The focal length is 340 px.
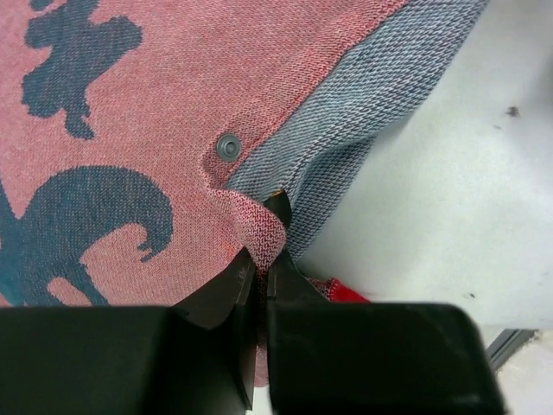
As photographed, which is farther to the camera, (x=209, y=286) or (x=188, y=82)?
(x=188, y=82)

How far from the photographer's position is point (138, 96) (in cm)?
18.8

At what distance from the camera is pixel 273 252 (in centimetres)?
12.5

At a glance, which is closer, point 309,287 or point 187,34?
point 309,287

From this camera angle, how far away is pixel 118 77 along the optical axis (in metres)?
0.191

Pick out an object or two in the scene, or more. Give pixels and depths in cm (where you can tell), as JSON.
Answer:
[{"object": "pillowcase", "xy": [130, 105], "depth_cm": 18.9}, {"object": "snap button", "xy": [228, 146]}]

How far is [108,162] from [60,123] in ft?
0.138

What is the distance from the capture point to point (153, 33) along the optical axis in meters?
0.185

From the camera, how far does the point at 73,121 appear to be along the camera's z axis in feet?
0.655

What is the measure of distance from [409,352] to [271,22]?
0.173 metres

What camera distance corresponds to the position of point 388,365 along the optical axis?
0.101ft

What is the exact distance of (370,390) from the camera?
0.030 meters

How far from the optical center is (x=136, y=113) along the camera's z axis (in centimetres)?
18.8

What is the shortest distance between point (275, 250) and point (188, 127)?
94 millimetres

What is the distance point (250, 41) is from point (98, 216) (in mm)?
133

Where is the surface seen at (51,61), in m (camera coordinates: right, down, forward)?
(-0.139, -0.092, 0.204)

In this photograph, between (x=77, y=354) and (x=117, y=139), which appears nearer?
(x=77, y=354)

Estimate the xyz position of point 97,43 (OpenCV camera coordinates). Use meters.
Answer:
(-0.106, -0.098, 0.195)
